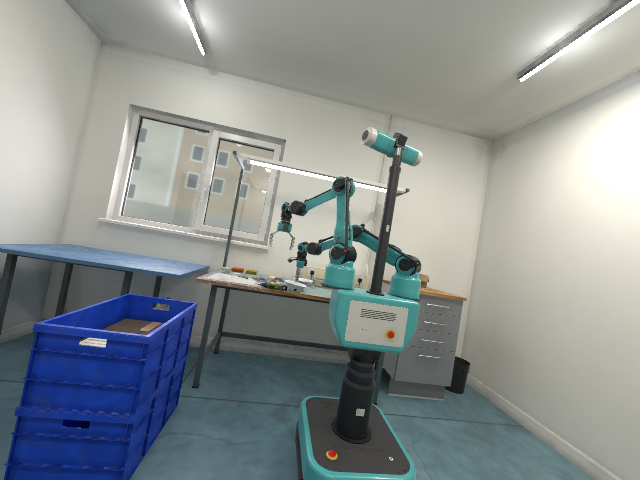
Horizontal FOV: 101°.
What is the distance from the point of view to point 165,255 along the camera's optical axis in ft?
7.92

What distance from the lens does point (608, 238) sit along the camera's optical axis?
1725 millimetres

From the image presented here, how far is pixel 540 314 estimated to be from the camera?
6.797 feet

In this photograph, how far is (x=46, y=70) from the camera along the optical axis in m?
1.93

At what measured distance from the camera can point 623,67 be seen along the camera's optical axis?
1.72m

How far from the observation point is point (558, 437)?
179.6 centimetres

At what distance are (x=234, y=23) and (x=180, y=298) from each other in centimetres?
228.2

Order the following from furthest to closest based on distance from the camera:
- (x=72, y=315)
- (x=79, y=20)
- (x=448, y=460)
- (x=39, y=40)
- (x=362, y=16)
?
(x=79, y=20), (x=39, y=40), (x=362, y=16), (x=448, y=460), (x=72, y=315)

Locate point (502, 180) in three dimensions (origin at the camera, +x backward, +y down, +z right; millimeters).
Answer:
(-2686, -610, 1871)

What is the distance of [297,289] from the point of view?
1.85m

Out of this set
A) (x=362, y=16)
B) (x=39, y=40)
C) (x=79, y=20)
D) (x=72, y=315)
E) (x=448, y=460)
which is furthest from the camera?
(x=79, y=20)

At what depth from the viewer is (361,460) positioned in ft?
3.59

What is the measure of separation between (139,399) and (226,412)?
69.6 cm

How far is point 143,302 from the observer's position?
155.8cm

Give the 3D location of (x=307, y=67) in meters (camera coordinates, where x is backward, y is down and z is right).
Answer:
(-2.241, -1.476, -0.107)

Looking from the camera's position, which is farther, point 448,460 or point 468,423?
point 468,423

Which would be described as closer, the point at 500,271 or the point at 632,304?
the point at 632,304

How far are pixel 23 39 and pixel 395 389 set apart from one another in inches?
144.70

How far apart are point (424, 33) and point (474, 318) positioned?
256.9 centimetres

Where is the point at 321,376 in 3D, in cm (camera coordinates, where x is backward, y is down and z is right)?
(-228.0, 118.8, 1.3)

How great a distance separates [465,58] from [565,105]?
3.437ft

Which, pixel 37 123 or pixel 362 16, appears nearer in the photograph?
pixel 362 16

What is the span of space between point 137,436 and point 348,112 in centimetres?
286.4
